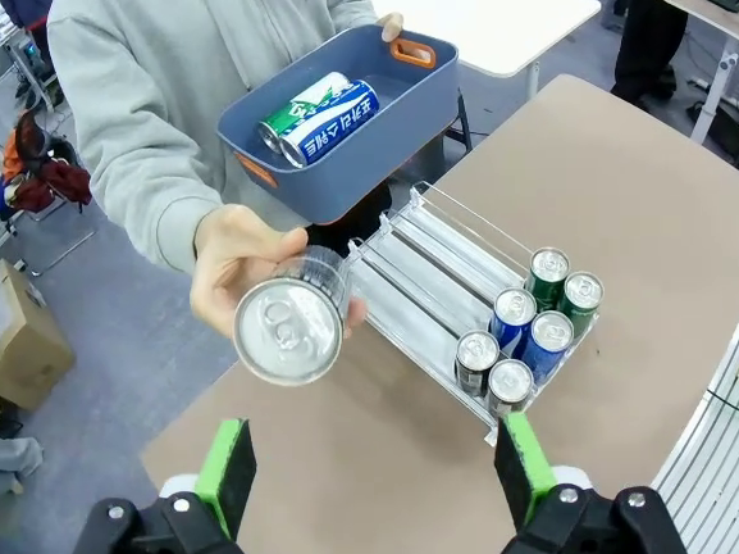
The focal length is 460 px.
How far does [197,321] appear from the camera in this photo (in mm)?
1813

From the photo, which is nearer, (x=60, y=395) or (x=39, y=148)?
(x=60, y=395)

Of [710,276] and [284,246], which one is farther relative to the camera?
[710,276]

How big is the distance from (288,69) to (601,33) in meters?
2.854

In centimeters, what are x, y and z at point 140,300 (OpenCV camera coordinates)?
(-103.9, 10.5, 191.3)

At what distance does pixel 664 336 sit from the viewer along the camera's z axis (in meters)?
0.614

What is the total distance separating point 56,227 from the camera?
2.302 metres

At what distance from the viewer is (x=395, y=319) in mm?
702

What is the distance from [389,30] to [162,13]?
12.09 inches

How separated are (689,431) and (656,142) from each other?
0.578m

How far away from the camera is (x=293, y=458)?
62.4cm

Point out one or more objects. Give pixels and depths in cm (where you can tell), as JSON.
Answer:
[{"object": "dispenser", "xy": [432, 258], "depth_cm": 75.1}, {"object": "black can", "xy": [291, 322]}]

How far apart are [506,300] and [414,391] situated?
0.199 m

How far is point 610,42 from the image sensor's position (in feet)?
7.949

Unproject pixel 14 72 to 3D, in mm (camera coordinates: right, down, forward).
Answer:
(-4198, -2419, 3880)

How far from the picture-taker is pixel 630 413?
0.569 meters

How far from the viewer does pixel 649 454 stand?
53.3 centimetres

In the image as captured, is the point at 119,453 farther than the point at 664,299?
Yes
